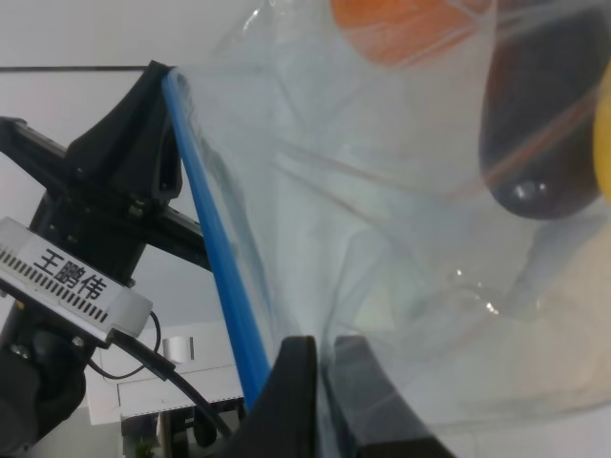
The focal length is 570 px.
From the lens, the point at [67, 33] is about 28.6 inches away.
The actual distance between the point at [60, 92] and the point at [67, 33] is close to 3.0 inches.
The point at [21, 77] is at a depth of 29.3 inches.
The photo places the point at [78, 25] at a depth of 28.4 inches.
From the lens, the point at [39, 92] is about 29.7 inches away.
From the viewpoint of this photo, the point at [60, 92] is 29.9 inches away.
